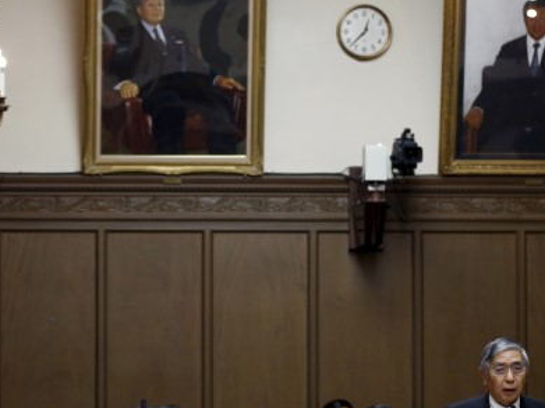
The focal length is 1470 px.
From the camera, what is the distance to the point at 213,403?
1082 cm

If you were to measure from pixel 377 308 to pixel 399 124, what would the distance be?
1.39 m

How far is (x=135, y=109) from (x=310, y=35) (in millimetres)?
1411

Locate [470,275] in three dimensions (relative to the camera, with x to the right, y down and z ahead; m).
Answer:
(1.49, 0.53, 11.00)

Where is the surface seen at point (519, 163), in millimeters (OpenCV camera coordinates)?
(1846, -303, 10947)

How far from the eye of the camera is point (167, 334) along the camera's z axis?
1086cm

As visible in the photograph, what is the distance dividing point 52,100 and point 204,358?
7.20 ft

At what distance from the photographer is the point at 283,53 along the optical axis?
36.0ft

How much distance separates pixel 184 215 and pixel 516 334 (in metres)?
2.64

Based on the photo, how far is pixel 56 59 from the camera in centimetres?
1088

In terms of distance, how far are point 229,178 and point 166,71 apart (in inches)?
35.8

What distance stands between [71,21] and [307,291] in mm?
2636

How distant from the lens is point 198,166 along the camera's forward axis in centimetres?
1085

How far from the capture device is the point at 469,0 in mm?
10771

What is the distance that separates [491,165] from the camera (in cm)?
1096

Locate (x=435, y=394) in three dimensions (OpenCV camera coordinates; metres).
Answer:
(1.22, 1.43, 10.91)

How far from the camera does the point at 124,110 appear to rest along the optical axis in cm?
1075

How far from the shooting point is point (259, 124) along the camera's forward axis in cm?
1081
